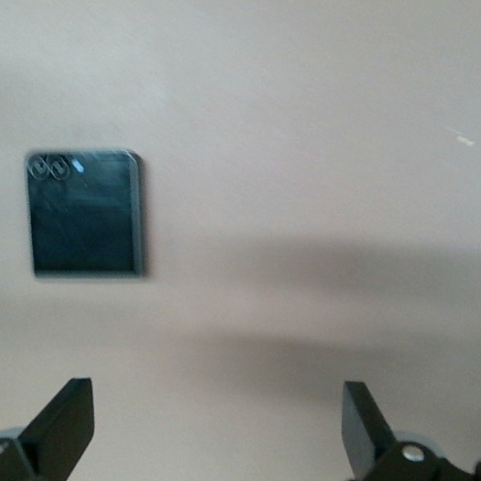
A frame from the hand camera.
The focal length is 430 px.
how far away is the small black phone from the camera in this shot
(in mm) Roughly is fine.
Roughly 276 millimetres
How far to the side of the end effector does the small black phone lie (mm)? Roughly is fine.
95 millimetres left
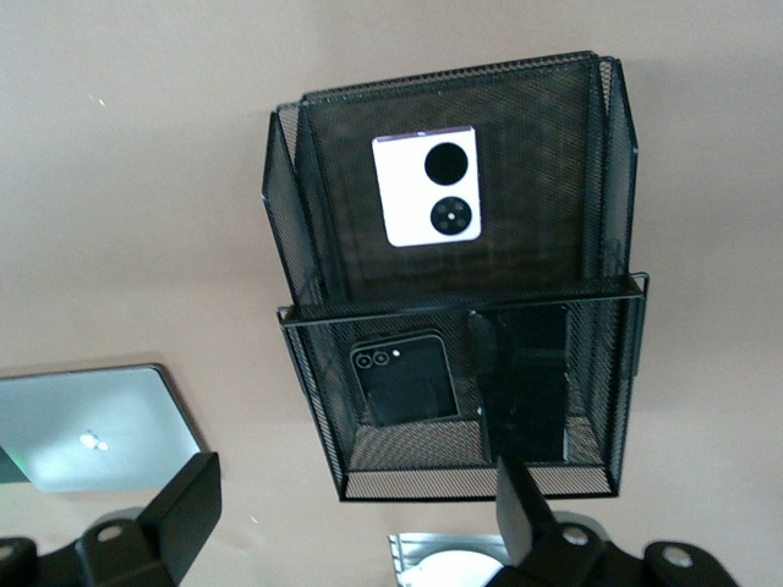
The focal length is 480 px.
how far away is the small black phone at pixel (400, 369) from the camera in this shot
(in mm) Roughly is fine.
Roughly 369 millimetres
How far to the side of the end effector does the small black phone at pixel (400, 369) lie (mm)? Roughly is fine.
17 millimetres right
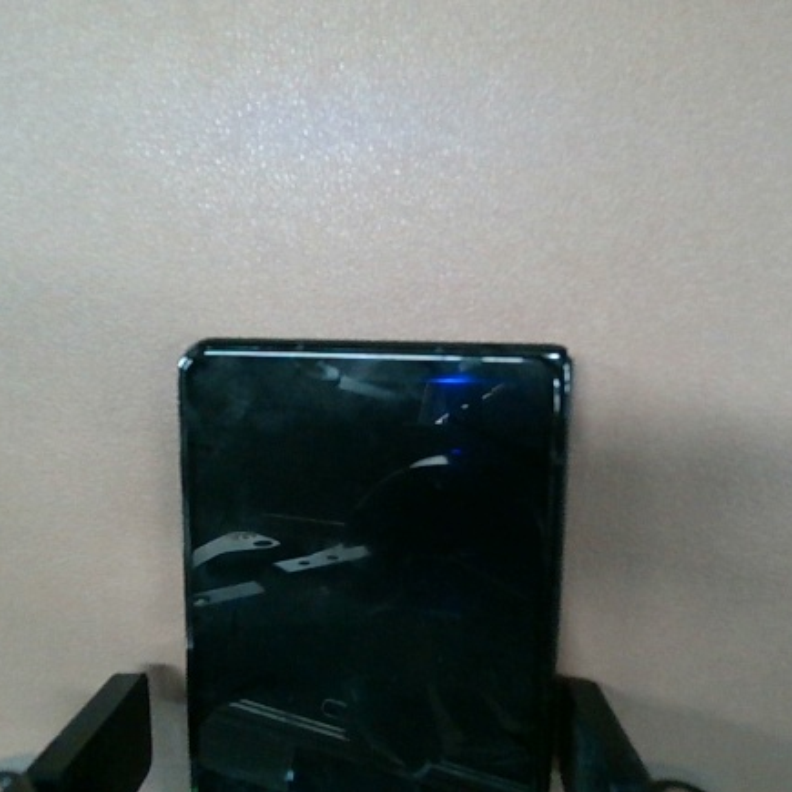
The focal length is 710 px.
how far away is the small black phone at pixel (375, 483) from the camera in this shot
(in mm) Roughly is fine.
Roughly 127 millimetres
How far to the side of the end effector does the small black phone lie (mm)? Roughly is fine.
5 millimetres right
